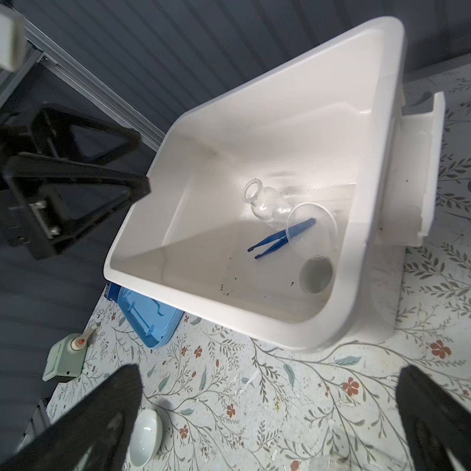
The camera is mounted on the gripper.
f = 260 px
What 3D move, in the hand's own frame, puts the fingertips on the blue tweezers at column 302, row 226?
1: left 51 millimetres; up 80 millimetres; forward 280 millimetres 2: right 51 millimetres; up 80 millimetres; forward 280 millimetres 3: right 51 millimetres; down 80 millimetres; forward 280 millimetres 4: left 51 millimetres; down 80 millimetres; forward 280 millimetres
3
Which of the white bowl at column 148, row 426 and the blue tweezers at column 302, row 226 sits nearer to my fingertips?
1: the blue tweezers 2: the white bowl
1
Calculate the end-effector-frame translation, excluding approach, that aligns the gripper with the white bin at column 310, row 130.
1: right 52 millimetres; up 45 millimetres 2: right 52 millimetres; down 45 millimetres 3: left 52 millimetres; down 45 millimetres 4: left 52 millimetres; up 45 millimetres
1
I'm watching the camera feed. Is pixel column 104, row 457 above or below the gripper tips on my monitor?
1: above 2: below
2
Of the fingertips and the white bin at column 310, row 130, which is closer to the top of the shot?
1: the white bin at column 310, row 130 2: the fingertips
1
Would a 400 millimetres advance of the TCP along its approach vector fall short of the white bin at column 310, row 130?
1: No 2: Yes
1
